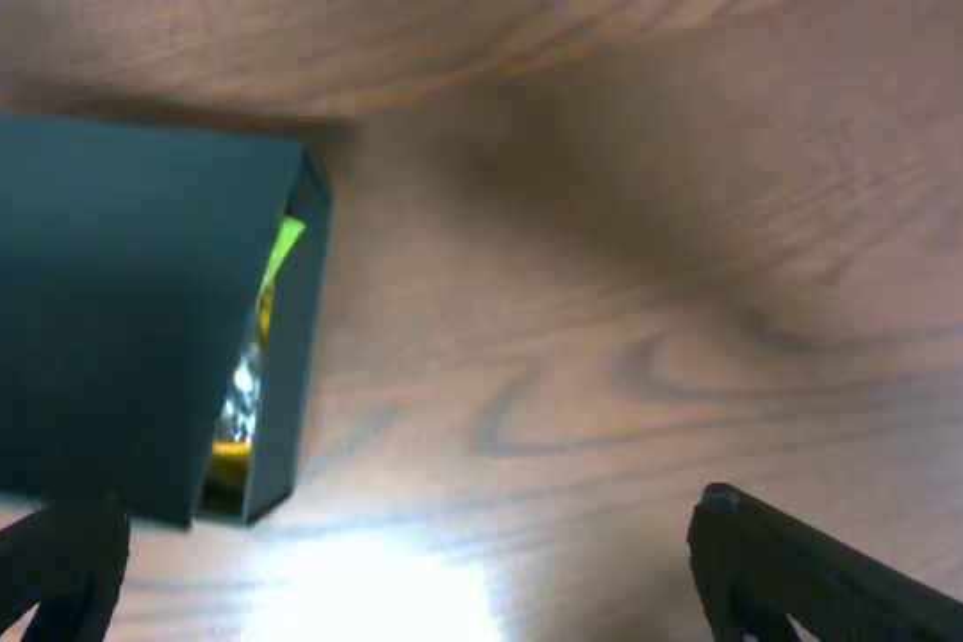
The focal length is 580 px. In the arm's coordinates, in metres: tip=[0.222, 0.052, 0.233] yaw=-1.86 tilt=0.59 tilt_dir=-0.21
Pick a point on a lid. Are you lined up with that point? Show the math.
Lid: pixel (57, 239)
Where the gripper would land: (430, 447)
Offset right in the picture ≈ -0.160 m
Offset up in the picture ≈ 0.092 m
Picture right, in the arm's axes = (cos(yaw), sin(yaw)) = (cos(-1.86), sin(-1.86)) = (-0.285, -0.958)
Picture up, in the arm's axes = (-sin(yaw), cos(yaw)) = (0.958, -0.285)
Move = offset right · picture right + offset up · picture up = -0.160 · (-0.285, -0.958) + 0.092 · (0.958, -0.285) = (0.134, 0.127) m
New position = tip + move = (0.222, 0.052) + (0.134, 0.127) = (0.356, 0.179) m
Distance to move = √(0.134² + 0.127²) = 0.185 m
Lined up (within 0.02 m)? 0.185 ≥ 0.02, so no
